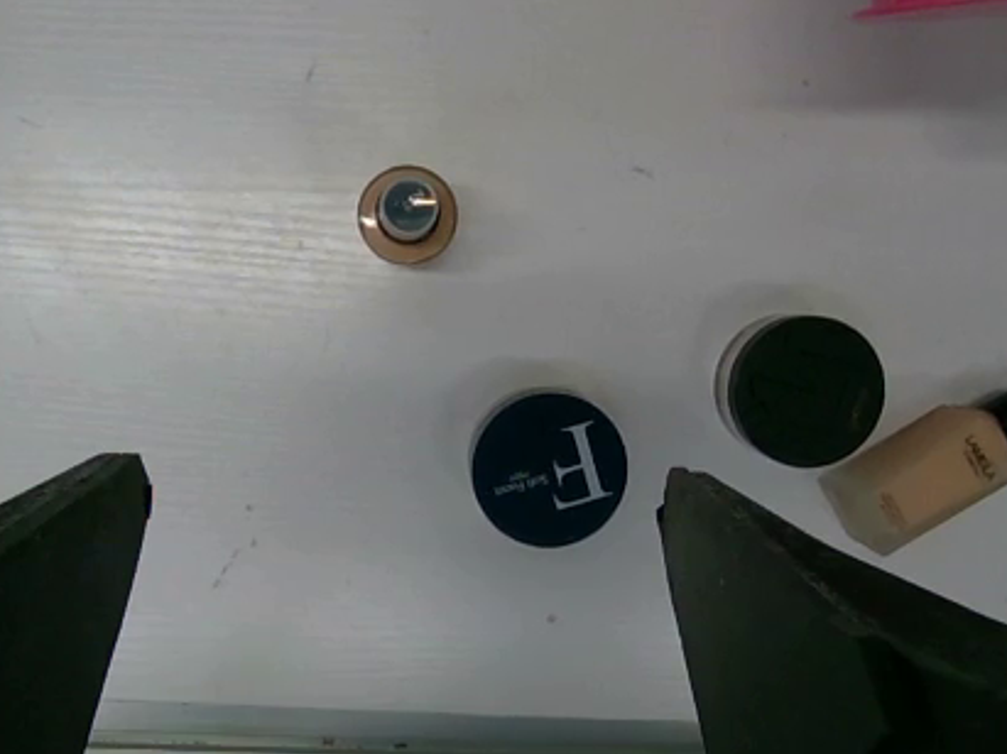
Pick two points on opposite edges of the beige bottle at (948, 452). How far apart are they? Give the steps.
Physical span: about 3.9 cm
Edge pixels: (926, 414), (977, 501)
Apparent span = sqrt((977 - 926)^2 + (501 - 414)^2) = 101 px
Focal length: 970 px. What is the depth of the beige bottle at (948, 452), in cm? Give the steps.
Distance from the camera = focal length * physical span / apparent span = 970 * 3.9 / 101 = 37.5 cm
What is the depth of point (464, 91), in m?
0.40
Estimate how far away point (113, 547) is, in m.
0.14
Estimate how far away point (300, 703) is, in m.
0.42
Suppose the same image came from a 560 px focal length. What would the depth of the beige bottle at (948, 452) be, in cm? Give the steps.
Distance from the camera = focal length * physical span / apparent span = 560 * 3.9 / 101 = 21.6 cm
